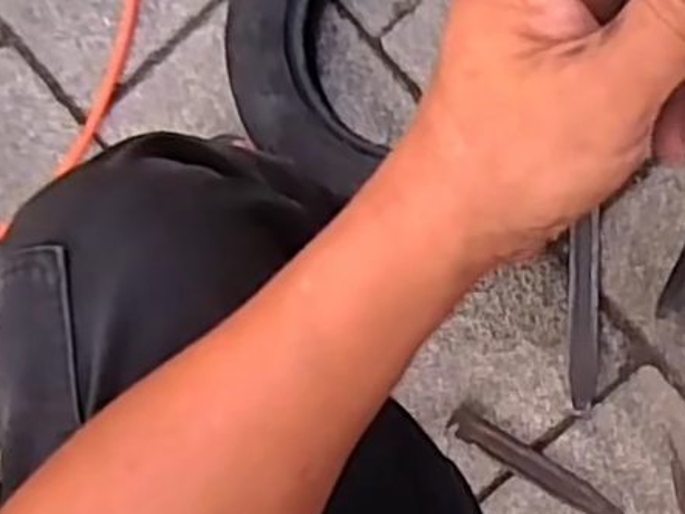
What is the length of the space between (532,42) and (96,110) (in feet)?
2.33

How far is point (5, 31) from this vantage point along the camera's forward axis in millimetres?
962

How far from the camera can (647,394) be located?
819 millimetres

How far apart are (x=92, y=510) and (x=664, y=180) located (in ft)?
2.11

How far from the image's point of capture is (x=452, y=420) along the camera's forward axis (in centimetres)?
85.4

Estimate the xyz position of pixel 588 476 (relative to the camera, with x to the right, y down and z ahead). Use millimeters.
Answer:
(218, 193, 824)

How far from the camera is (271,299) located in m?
0.33

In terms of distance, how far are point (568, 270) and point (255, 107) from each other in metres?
0.30

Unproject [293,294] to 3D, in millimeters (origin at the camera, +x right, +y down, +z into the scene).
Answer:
(-14, 13, 322)

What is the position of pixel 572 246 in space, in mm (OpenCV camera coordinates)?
(205, -8, 839)

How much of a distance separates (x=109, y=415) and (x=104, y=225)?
0.08 meters

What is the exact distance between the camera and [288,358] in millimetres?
312

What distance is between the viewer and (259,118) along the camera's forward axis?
2.715 feet

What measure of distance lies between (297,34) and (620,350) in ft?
1.26

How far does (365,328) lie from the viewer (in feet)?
1.02

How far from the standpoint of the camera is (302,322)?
31.3cm

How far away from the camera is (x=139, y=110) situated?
930 mm
